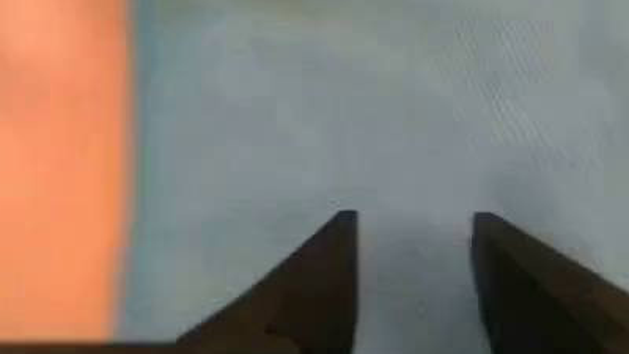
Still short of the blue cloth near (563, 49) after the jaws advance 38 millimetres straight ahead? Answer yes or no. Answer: yes
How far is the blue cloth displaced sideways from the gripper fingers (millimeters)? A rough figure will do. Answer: 43 millimetres right or so.
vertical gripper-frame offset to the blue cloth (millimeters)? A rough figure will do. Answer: 32 millimetres up.
